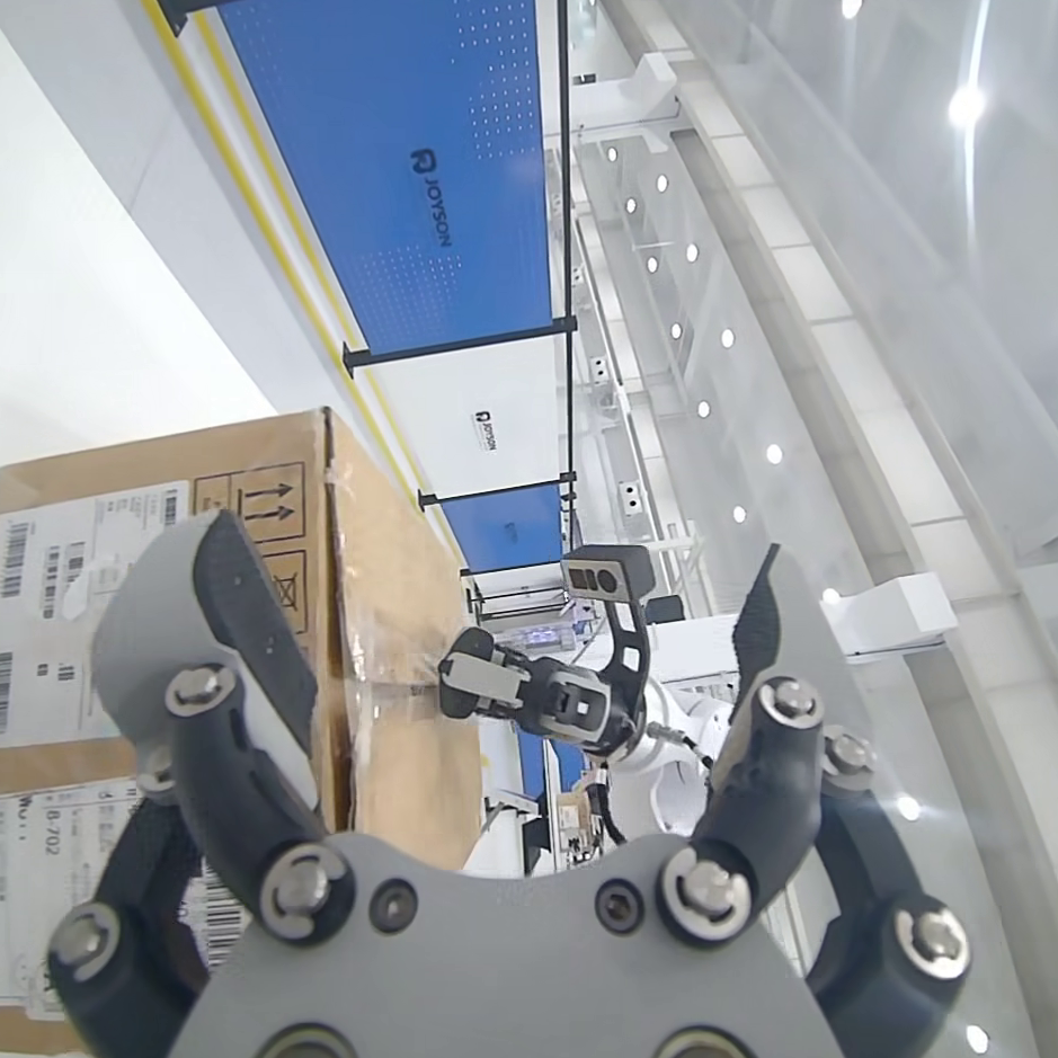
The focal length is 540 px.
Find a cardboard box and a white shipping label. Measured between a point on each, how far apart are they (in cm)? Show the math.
Cardboard box: at (43, 793), depth: about 19.6 cm
White shipping label: at (59, 562), depth: about 22.1 cm
Gap in the image plane: about 8.8 cm
Depth gap = 22.1 - 19.6 = 2.5 cm
Distance = sqrt(gap in the image plane^2 + depth gap^2) = sqrt(8.8^2 + 2.5^2) = 9.1 cm
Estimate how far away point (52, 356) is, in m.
0.278
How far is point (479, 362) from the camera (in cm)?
283.4
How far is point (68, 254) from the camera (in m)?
0.296
